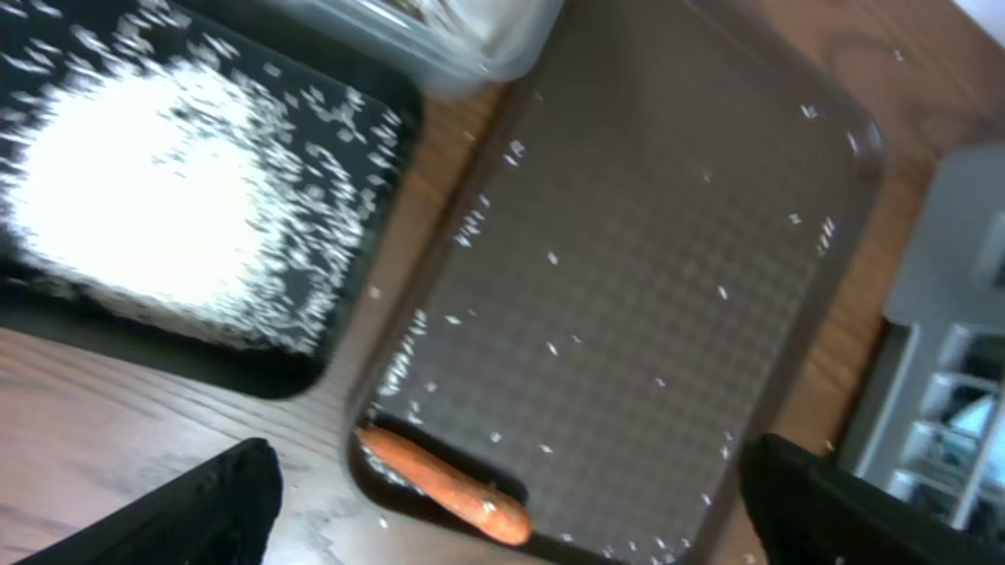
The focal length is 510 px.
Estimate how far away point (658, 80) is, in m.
0.357
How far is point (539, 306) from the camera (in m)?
0.343
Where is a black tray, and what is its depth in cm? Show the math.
Position in the image: (679, 170)
Opposite edges: (519, 498), (768, 30)
Span in pixels = √((768 - 519)² + (498 - 30)²) = 530 px
Actual span ≈ 38.6 cm
Depth = focal length × actual span / span in pixels = 510 × 38.6 / 530 = 37.1 cm
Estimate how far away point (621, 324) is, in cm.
36.3
